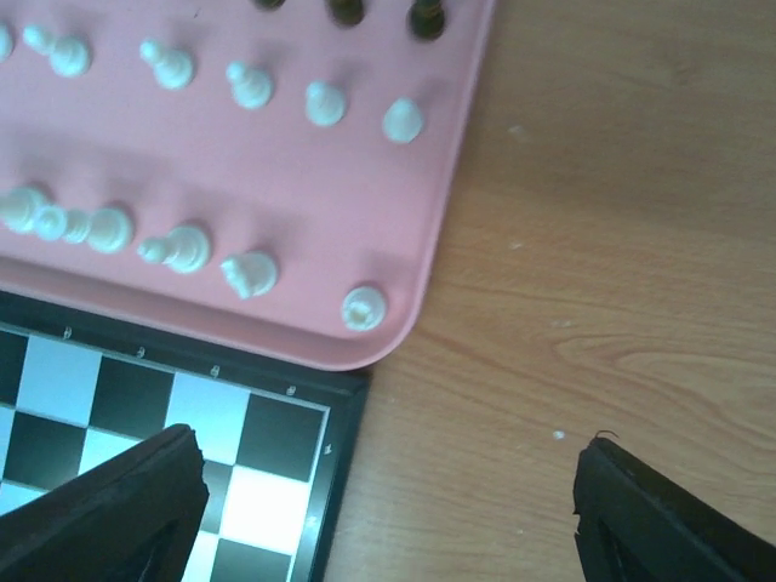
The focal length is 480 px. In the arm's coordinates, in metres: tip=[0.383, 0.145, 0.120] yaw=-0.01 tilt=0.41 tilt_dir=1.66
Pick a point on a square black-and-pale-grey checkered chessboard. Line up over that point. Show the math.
Square black-and-pale-grey checkered chessboard: pixel (76, 403)
Going straight down, the gripper lands at: (406, 358)
Offset right in the image ≈ -0.135 m
Offset up in the image ≈ -0.018 m
Image right, in the arm's axes = (cos(yaw), sin(yaw)) = (cos(-0.01), sin(-0.01)) = (1.000, -0.010)
Image up, in the arm's axes = (-sin(yaw), cos(yaw)) = (0.010, 1.000)
Move = offset right * image right + offset up * image up = -0.135 * (1.000, -0.010) + (-0.018) * (0.010, 1.000) = (-0.135, -0.017) m
Goal = tip + move = (0.383, 0.145) + (-0.135, -0.017) = (0.248, 0.128) m
Distance to move = sqrt((-0.135)^2 + (-0.017)^2) = 0.136 m
Already lined up (within 0.02 m)? 0.136 >= 0.02, so no
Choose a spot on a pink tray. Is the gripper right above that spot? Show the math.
Pink tray: pixel (343, 203)
Going straight down, the gripper lands at: (406, 358)
Offset right in the image ≈ -0.027 m
Offset up in the image ≈ 0.066 m
Image right, in the arm's axes = (cos(yaw), sin(yaw)) = (cos(-0.01), sin(-0.01)) = (1.000, -0.010)
Image up, in the arm's axes = (-sin(yaw), cos(yaw)) = (0.010, 1.000)
Move = offset right * image right + offset up * image up = -0.027 * (1.000, -0.010) + 0.066 * (0.010, 1.000) = (-0.026, 0.066) m
Goal = tip + move = (0.383, 0.145) + (-0.026, 0.066) = (0.357, 0.211) m
Distance to move = sqrt((-0.026)^2 + 0.066^2) = 0.071 m
Lined up (within 0.02 m)? 0.071 >= 0.02, so no
